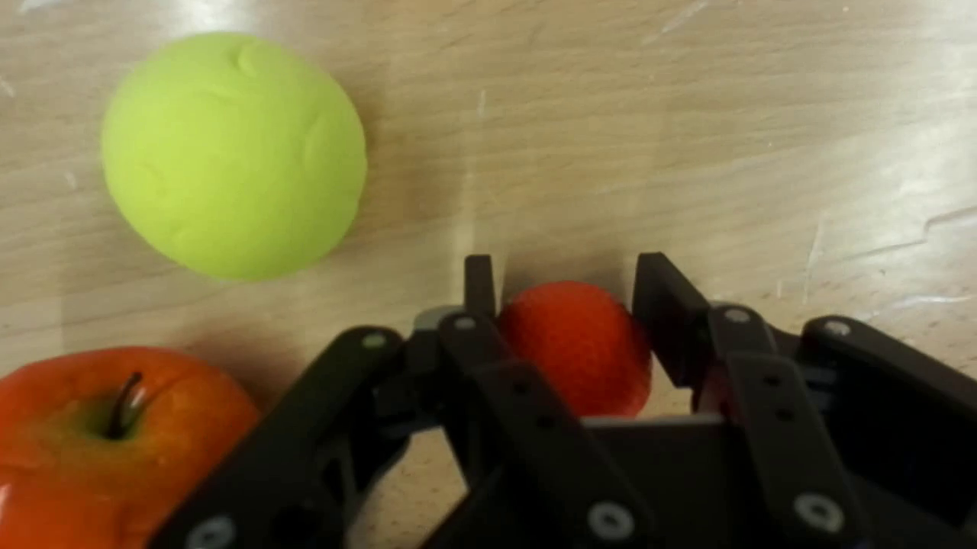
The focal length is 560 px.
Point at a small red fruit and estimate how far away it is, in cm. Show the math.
Pixel: (571, 330)
Endpoints: (528, 289), (643, 404)
Size in pixels = sqrt((643 - 528)**2 + (404 - 289)**2) = 163 px
Actual size ~ 4.1 cm
Distance = focal length * actual size / size in pixels = 560 * 4.1 / 163 = 14.1 cm
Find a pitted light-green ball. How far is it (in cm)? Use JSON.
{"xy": [235, 147], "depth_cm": 11.8}
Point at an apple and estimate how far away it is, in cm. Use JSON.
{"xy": [127, 416], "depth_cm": 14.9}
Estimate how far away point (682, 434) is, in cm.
9.0
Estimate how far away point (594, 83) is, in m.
0.16
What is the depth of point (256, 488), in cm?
7.8
